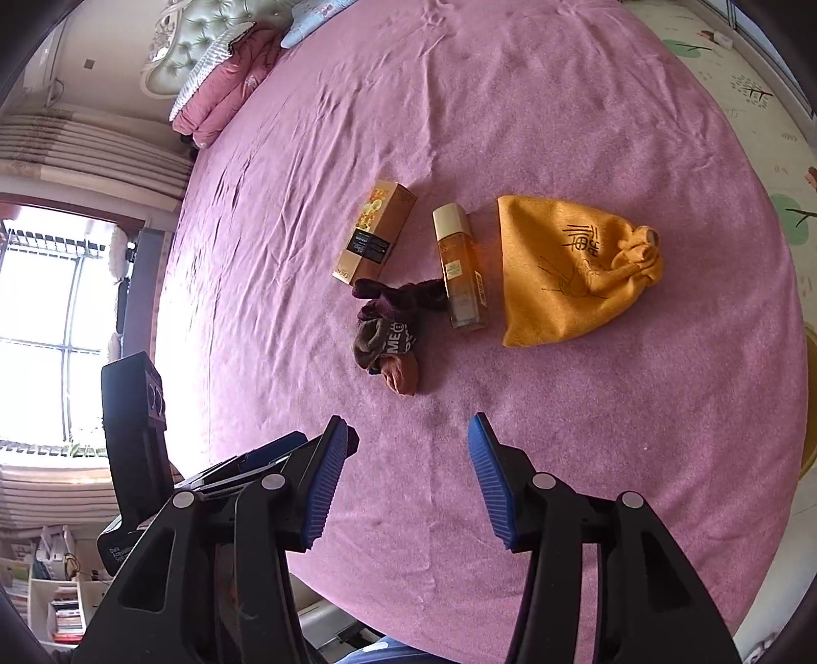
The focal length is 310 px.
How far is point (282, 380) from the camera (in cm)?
44.7
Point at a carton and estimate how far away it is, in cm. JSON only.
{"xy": [376, 233], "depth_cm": 31.8}
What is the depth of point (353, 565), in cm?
33.1
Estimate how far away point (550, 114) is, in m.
0.239
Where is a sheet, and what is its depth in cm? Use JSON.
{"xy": [562, 102], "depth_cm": 23.1}
